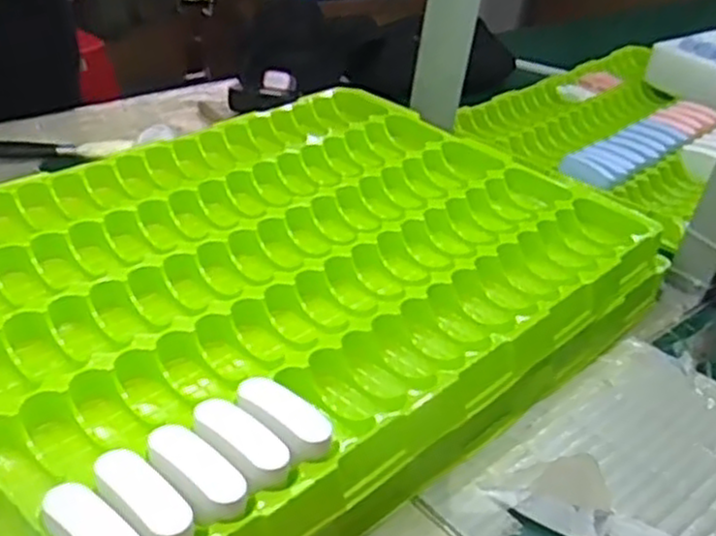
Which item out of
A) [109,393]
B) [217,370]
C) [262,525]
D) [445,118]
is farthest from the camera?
[445,118]

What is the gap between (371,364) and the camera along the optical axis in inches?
20.11

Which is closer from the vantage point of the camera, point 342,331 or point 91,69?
point 342,331

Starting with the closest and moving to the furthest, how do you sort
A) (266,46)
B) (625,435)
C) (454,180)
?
(625,435) → (454,180) → (266,46)

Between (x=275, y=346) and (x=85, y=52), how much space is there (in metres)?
1.790

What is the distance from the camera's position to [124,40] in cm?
232.3

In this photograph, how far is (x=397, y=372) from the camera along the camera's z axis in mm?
508

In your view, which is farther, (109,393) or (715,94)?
(715,94)

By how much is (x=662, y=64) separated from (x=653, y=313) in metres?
0.621

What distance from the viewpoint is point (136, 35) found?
2331 millimetres

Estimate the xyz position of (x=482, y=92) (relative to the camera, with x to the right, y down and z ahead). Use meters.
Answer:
(0.188, -0.262, 1.191)

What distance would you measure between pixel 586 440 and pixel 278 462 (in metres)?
0.256

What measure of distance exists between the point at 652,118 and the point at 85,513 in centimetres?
91.4

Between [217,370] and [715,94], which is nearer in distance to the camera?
[217,370]

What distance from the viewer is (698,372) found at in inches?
24.15

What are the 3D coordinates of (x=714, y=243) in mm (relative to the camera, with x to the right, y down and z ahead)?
(317, -20, 695)

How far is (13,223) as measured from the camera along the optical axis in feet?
1.972

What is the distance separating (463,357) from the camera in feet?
1.661

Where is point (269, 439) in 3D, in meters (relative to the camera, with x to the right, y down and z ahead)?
(-0.047, 0.092, 0.393)

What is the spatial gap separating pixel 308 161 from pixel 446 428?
1.181 ft

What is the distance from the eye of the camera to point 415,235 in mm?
652

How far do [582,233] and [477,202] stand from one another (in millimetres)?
99

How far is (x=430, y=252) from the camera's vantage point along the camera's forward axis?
0.652 meters
